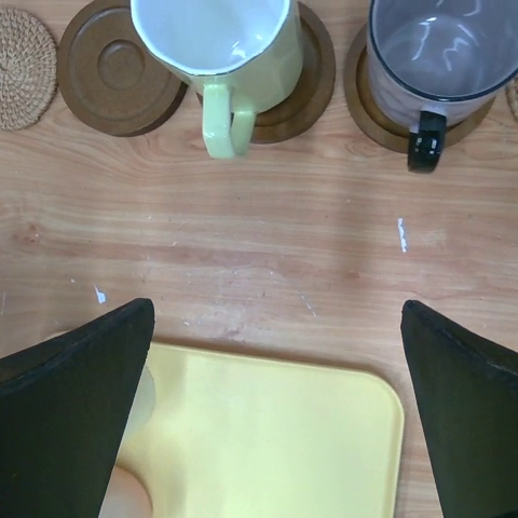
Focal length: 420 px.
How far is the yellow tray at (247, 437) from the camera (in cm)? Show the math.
True size ≈ 21.2 cm
Edge pixels: (140, 428), (398, 463)
Size in the image = √((398 − 140)² + (463 − 428)²) = 260 px
Distance = focal length × true size / size in the image = 420 × 21.2 / 260 = 34.2 cm
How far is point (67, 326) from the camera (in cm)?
35.9
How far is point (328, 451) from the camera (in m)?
0.33
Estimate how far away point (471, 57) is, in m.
0.29
